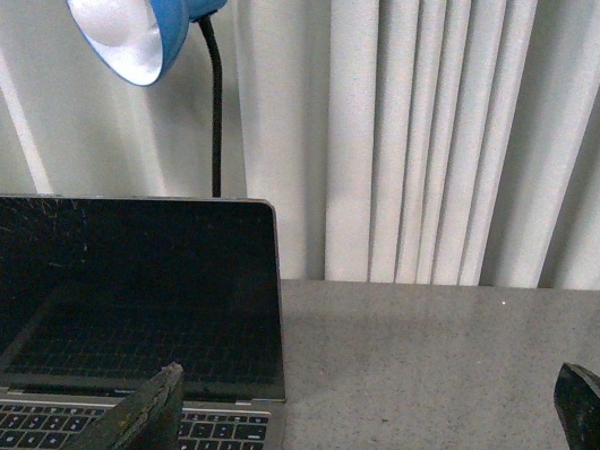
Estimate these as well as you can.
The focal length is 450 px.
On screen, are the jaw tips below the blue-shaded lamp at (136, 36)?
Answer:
yes
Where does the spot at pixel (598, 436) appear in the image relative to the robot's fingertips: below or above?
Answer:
below
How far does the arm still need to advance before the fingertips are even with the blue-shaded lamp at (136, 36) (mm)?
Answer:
about 328 mm
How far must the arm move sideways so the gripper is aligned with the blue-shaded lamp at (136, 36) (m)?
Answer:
left: 0.161 m
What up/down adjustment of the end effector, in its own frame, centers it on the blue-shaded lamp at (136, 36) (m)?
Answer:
up: 0.058 m
